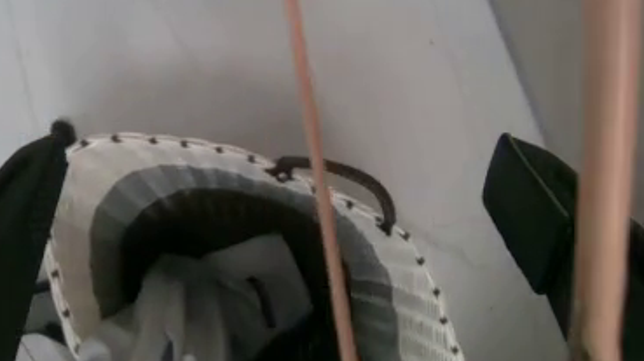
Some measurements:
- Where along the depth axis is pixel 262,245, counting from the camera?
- 1.01 metres
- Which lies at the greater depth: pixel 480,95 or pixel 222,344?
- Pixel 480,95
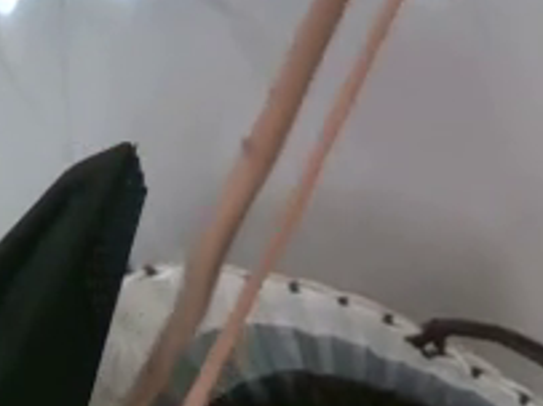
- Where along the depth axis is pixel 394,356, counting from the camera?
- 0.71 metres
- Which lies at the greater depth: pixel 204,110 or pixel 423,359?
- Pixel 204,110
